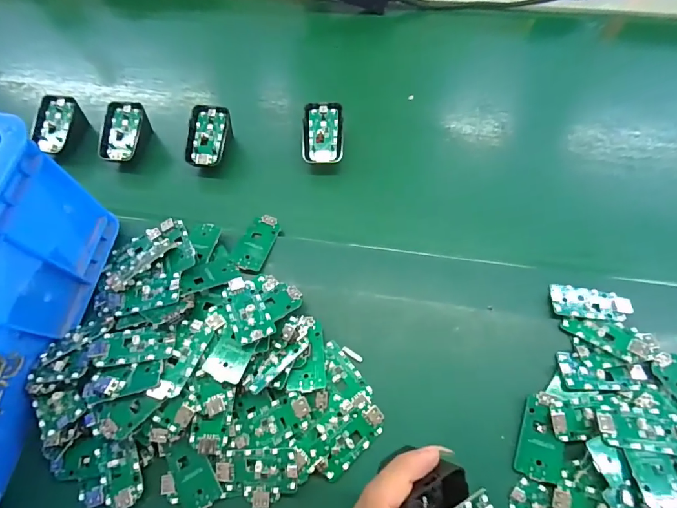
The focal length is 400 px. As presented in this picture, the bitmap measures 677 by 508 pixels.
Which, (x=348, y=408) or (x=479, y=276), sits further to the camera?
(x=479, y=276)

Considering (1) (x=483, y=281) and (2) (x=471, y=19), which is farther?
(2) (x=471, y=19)

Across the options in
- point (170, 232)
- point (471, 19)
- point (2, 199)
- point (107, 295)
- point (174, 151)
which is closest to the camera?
point (2, 199)

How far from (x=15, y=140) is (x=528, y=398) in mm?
435

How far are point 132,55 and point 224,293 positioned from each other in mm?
729

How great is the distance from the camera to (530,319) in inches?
14.05

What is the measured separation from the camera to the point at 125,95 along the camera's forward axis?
1.731 feet

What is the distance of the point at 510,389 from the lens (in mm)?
333

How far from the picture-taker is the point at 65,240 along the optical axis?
1.171ft

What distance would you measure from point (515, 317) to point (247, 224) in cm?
27.0

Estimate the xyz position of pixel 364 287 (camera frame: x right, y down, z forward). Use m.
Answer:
(0.025, 0.032, 0.388)

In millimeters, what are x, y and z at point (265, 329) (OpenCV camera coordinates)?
(-60, 62, 330)

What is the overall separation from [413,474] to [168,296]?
238 millimetres

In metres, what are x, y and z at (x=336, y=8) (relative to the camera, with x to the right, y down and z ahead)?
(-0.002, -0.374, 0.611)

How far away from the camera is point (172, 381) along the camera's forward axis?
309mm

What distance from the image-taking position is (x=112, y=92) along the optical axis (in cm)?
53.4

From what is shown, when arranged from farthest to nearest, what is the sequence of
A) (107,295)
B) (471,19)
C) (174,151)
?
(471,19) > (174,151) > (107,295)

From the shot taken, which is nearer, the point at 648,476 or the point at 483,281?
the point at 648,476

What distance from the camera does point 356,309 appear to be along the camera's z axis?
37.8 cm

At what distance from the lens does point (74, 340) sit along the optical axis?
0.340 meters

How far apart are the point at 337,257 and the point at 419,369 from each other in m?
0.132

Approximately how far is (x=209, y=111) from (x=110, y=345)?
271 mm

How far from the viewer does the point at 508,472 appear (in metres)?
0.311
